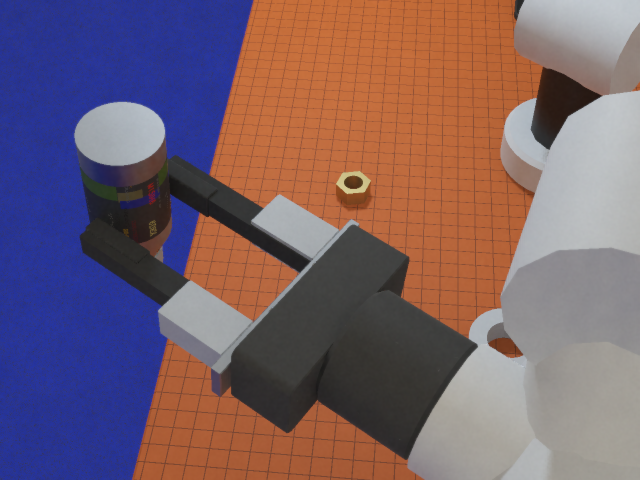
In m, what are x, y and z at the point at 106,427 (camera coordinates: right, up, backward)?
(-0.343, -0.302, -1.550)

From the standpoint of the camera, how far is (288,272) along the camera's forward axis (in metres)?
0.761

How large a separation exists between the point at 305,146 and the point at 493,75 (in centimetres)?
20.5

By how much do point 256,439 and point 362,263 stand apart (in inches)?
9.44

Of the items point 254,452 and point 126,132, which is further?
point 254,452

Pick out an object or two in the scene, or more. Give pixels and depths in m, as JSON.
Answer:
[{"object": "bottle", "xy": [126, 172], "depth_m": 0.457}]

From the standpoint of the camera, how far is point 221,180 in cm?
83.3

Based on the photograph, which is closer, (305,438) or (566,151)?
(566,151)

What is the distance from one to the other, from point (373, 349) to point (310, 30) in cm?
61.5

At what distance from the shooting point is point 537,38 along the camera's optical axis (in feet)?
2.404

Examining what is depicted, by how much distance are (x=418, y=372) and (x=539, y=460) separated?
6.3 centimetres

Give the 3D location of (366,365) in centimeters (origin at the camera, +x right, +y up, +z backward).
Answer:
(2.0, -5.5, -42.4)

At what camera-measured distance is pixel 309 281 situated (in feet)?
1.495

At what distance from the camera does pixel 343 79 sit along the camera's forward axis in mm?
925

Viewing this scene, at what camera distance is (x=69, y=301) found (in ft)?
5.670

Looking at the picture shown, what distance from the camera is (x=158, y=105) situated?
209.8 centimetres

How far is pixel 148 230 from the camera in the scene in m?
0.496

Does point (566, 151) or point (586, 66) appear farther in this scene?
point (586, 66)
